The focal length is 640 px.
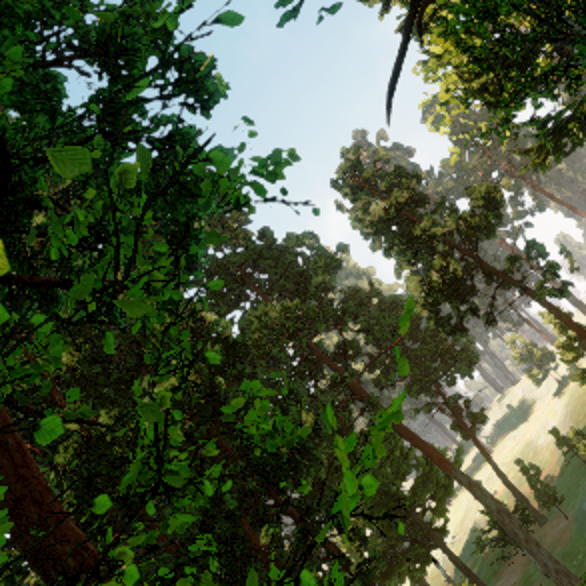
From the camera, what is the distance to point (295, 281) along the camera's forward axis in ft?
150

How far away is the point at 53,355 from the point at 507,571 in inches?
1992

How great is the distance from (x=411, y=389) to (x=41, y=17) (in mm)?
45678

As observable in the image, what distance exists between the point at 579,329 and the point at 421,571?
24566mm

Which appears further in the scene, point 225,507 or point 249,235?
point 249,235

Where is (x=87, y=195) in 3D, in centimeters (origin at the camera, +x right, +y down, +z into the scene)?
(-200, -104, 676)

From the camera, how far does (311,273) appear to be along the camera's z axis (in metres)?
46.4

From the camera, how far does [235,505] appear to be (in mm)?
27650

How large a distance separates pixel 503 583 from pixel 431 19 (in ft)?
130

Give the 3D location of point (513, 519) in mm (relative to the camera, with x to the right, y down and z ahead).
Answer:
(13045, 12891, 37768)

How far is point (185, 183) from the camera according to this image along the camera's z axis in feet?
44.0

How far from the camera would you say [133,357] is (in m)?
33.9

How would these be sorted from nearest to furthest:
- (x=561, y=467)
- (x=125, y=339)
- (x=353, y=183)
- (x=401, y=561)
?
(x=125, y=339), (x=353, y=183), (x=401, y=561), (x=561, y=467)

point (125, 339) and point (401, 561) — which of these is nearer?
point (125, 339)

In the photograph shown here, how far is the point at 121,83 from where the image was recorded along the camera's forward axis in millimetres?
13934

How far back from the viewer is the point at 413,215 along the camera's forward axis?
37.1 meters

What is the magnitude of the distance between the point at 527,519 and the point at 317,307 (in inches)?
751

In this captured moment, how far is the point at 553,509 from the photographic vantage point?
50.4 metres

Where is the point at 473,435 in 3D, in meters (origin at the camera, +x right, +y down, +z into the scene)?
(15.13, 11.37, 52.98)

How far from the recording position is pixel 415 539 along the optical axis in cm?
5166

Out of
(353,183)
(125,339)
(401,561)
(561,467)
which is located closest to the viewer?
(125,339)

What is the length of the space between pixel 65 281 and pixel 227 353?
68.0 feet
